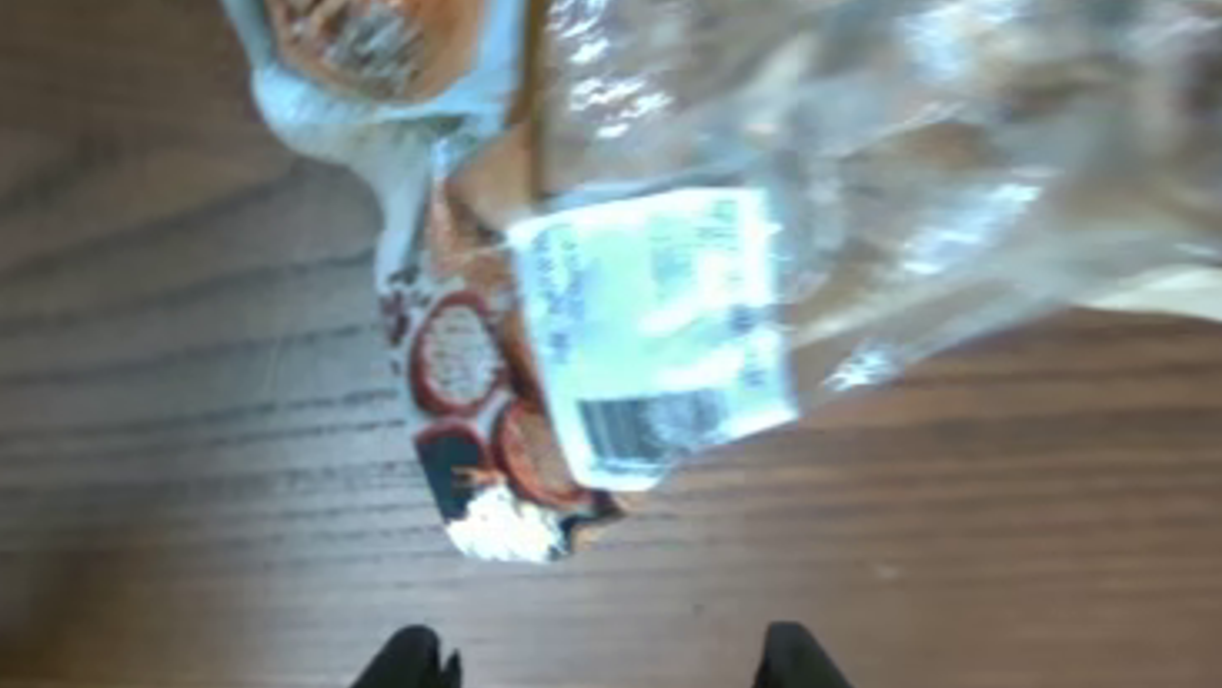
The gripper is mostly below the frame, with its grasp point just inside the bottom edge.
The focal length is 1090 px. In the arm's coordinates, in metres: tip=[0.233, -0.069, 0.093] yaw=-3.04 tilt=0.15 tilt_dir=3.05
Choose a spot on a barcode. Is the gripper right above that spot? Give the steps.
Barcode: pixel (656, 429)
Spot straight below the gripper: (508, 273)
Gap right in the image ≈ 0.023 m
Gap up in the image ≈ -0.024 m
Image right, in the arm's axes = (cos(yaw), sin(yaw)) = (cos(-3.04), sin(-3.04)) = (-0.995, -0.101)
Image up, in the arm's axes = (-sin(yaw), cos(yaw)) = (0.101, -0.995)
Move = gap right * image right + gap up * image up = 0.023 * (-0.995, -0.101) + (-0.024) * (0.101, -0.995) = (-0.025, 0.022) m
Goal = tip + move = (0.233, -0.069) + (-0.025, 0.022) = (0.208, -0.047) m
Distance to move = sqrt((-0.025)^2 + 0.022^2) = 0.033 m
Lined up (within 0.02 m)? 0.033 >= 0.02, so no
